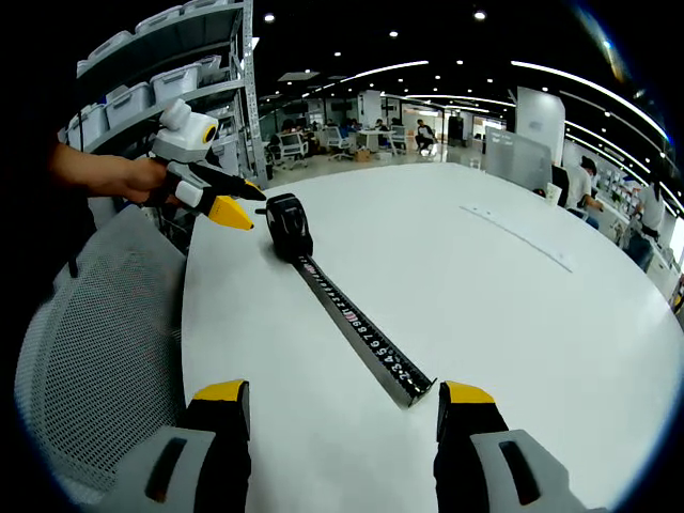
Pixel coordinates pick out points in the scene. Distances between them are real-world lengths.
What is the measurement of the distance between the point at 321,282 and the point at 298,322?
56mm

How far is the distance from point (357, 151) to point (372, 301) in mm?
4704

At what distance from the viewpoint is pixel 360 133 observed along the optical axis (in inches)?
170.11

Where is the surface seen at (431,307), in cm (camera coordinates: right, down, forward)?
(9.4, 3.8, 23.3)

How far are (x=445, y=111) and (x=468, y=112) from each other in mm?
640

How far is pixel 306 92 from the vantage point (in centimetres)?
430.8

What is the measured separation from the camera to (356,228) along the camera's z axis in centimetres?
37.9

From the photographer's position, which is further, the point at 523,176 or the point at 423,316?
the point at 523,176

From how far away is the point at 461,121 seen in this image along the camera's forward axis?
4088 mm

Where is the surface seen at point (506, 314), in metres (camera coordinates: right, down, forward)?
(0.190, 0.050, 0.215)

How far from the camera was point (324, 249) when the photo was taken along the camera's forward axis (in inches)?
12.96

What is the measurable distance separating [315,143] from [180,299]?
5.321m

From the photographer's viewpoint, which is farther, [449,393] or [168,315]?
[168,315]

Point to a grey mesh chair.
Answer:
[97, 353]

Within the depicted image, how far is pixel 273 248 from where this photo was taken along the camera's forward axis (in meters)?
0.340

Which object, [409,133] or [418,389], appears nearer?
[418,389]

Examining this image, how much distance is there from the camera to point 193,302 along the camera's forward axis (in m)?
0.249

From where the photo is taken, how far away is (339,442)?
0.429 feet
